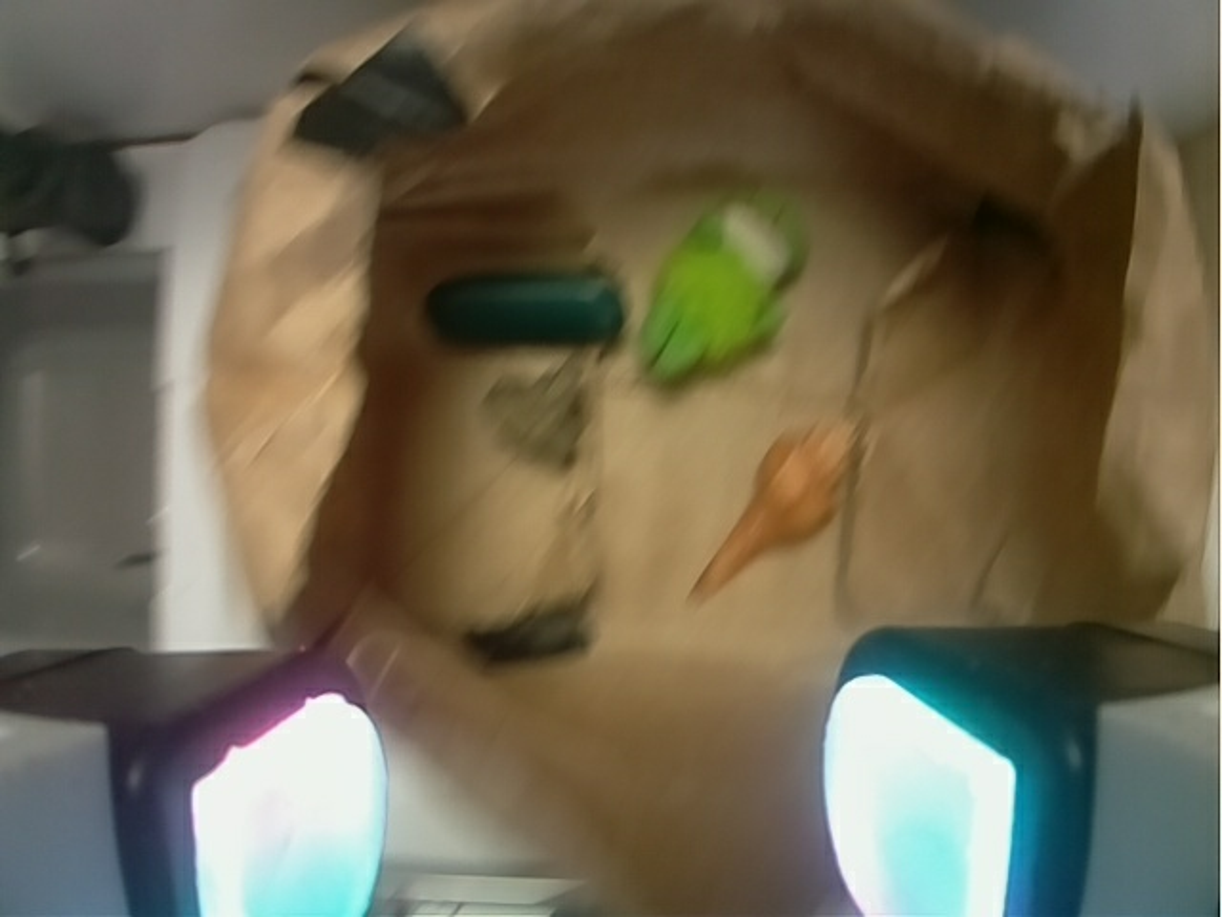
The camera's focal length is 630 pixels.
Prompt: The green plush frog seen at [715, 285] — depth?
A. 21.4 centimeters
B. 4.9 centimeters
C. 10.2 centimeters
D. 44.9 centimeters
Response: A

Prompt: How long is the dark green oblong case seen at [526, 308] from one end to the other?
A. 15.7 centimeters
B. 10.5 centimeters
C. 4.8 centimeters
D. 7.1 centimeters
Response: D

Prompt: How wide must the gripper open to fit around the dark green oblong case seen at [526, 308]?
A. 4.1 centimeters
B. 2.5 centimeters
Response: B

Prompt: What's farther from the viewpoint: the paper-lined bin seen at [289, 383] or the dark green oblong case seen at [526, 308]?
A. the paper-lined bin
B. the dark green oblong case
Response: B

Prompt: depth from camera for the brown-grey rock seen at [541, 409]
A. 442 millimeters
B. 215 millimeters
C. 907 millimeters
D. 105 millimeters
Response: B

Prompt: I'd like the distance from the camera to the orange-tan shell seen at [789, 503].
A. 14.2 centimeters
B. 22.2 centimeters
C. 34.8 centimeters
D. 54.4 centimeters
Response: B

